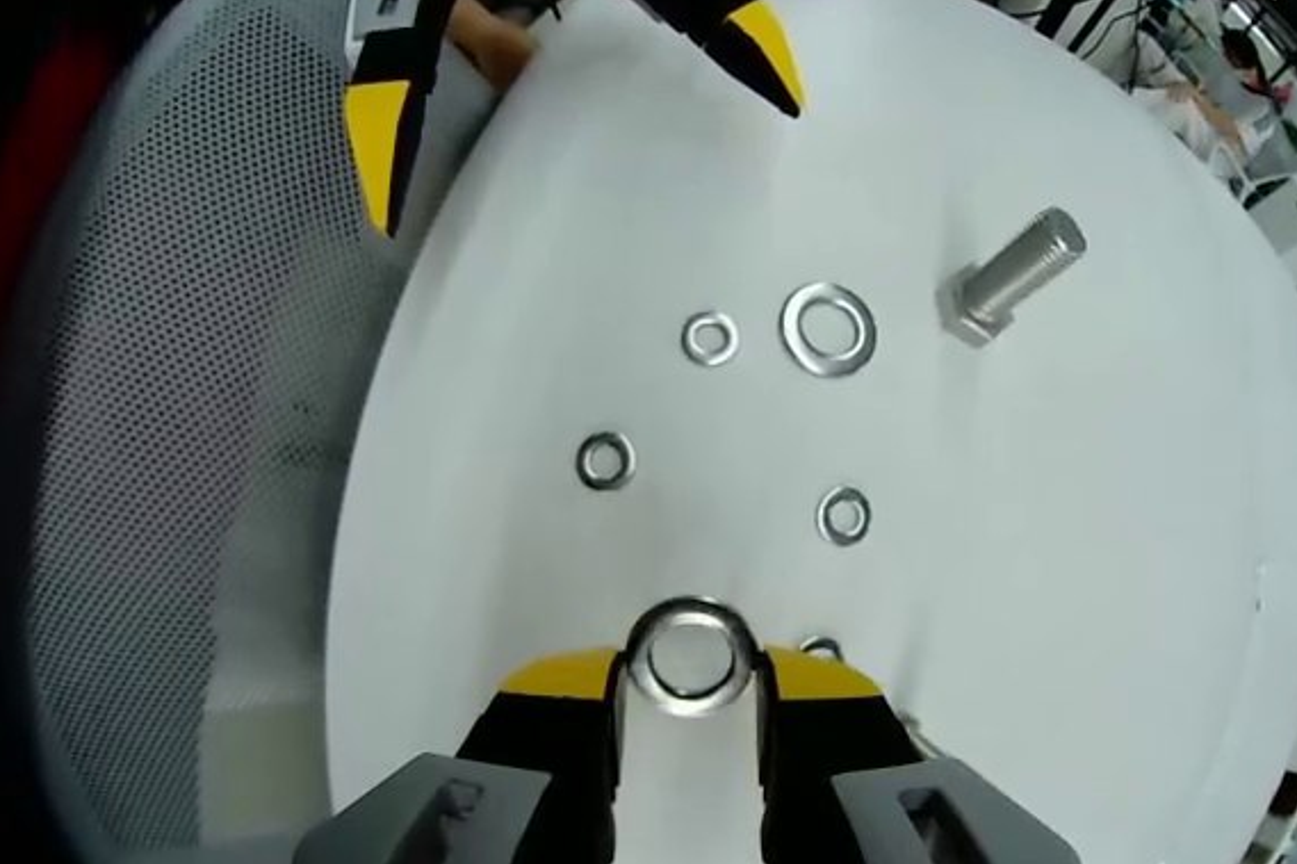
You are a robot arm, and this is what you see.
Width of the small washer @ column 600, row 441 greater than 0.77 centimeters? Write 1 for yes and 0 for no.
1
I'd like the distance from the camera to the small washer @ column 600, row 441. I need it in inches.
About 6.2 inches.
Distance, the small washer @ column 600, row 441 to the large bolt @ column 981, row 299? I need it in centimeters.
~14.6 centimeters
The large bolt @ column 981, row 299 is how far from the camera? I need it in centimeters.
I'd say 14.4 centimeters.
